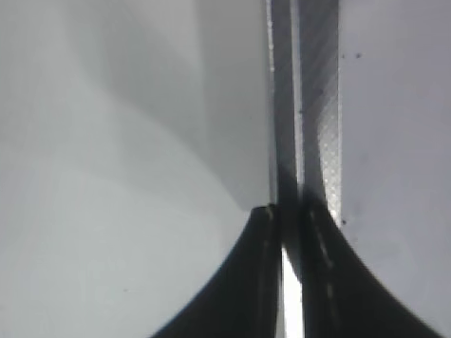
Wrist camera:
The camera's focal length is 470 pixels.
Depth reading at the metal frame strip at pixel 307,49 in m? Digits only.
0.111
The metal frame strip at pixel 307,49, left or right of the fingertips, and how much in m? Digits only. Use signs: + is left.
-0.003
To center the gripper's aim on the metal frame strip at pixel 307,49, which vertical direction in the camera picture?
up
